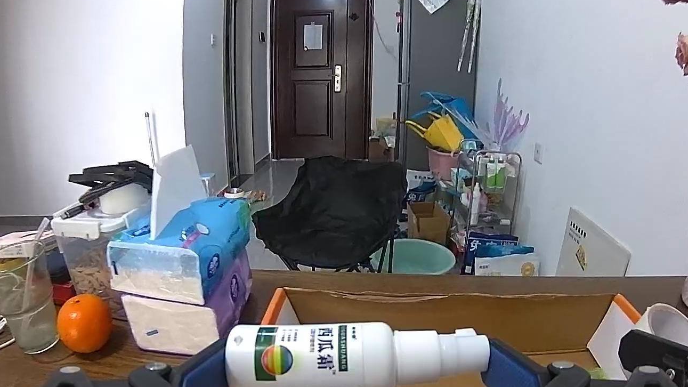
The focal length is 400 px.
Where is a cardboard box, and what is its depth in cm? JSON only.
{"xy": [427, 220], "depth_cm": 217.9}
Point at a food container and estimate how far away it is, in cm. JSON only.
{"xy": [83, 237], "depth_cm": 34.3}
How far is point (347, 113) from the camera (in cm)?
443.3
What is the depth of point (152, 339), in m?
0.345
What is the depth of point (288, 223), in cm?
157.3
